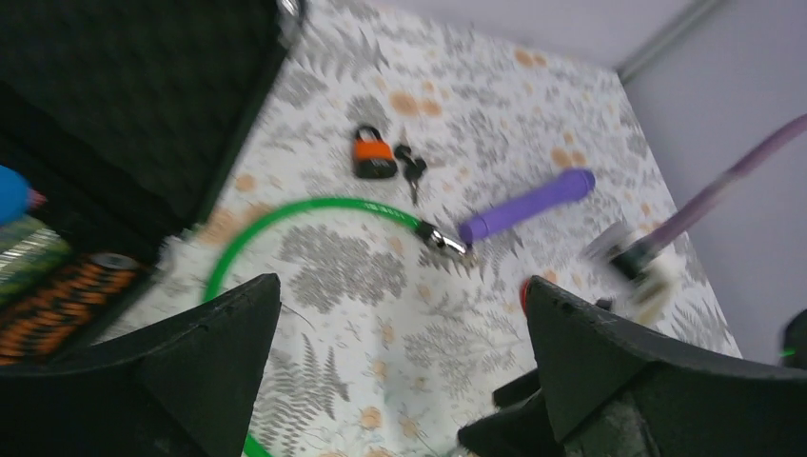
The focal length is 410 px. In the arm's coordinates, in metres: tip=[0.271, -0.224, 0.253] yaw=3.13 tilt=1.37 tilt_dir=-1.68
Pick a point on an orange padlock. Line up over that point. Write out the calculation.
Orange padlock: at (374, 162)
Going straight down, the gripper lands at: (284, 375)
Error right in the image ≈ 0.062 m
Error up in the image ≈ 0.222 m
Image right, in the arm's axes = (cos(yaw), sin(yaw)) = (cos(3.13), sin(3.13)) = (-1.000, 0.012)
Image up, in the arm's axes = (-sin(yaw), cos(yaw)) = (-0.012, -1.000)
Move = error right × image right + error up × image up = 0.062 × (-1.000, 0.012) + 0.222 × (-0.012, -1.000) = (-0.065, -0.221) m
Goal = tip + move = (0.271, -0.224) + (-0.065, -0.221) = (0.206, -0.445) m
Length of the move = √((-0.065)² + (-0.221)²) = 0.230 m
Lined up to begin with (within 0.02 m)? 0.230 ≥ 0.02, so no
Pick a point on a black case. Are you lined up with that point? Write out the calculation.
Black case: at (138, 76)
Going straight down, the gripper lands at: (284, 375)
Error right in the image ≈ -0.140 m
Error up in the image ≈ 0.166 m
Image right, in the arm's axes = (cos(yaw), sin(yaw)) = (cos(3.13), sin(3.13)) = (-1.000, 0.012)
Image up, in the arm's axes = (-sin(yaw), cos(yaw)) = (-0.012, -1.000)
Move = error right × image right + error up × image up = -0.140 × (-1.000, 0.012) + 0.166 × (-0.012, -1.000) = (0.138, -0.168) m
Goal = tip + move = (0.271, -0.224) + (0.138, -0.168) = (0.409, -0.392) m
Length of the move = √(0.138² + (-0.168)²) = 0.217 m
Lined up (within 0.02 m)? 0.217 ≥ 0.02, so no
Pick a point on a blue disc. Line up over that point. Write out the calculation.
Blue disc: at (15, 189)
Going straight down, the gripper lands at: (284, 375)
Error right in the image ≈ -0.215 m
Error up in the image ≈ 0.115 m
Image right, in the arm's axes = (cos(yaw), sin(yaw)) = (cos(3.13), sin(3.13)) = (-1.000, 0.012)
Image up, in the arm's axes = (-sin(yaw), cos(yaw)) = (-0.012, -1.000)
Move = error right × image right + error up × image up = -0.215 × (-1.000, 0.012) + 0.115 × (-0.012, -1.000) = (0.214, -0.118) m
Goal = tip + move = (0.271, -0.224) + (0.214, -0.118) = (0.485, -0.342) m
Length of the move = √(0.214² + (-0.118)²) = 0.244 m
Lined up to begin with (within 0.02 m)? 0.244 ≥ 0.02, so no
